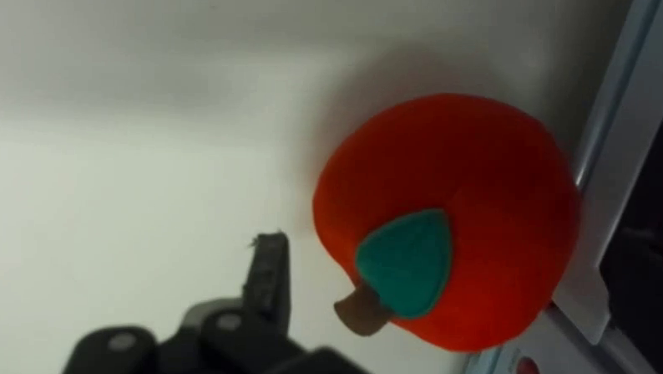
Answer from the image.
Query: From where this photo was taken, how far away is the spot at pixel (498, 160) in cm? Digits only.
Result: 17.7
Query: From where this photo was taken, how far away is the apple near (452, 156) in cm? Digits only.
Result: 17.7
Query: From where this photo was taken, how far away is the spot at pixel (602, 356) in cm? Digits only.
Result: 19.4
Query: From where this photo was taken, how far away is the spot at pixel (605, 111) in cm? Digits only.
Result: 20.2
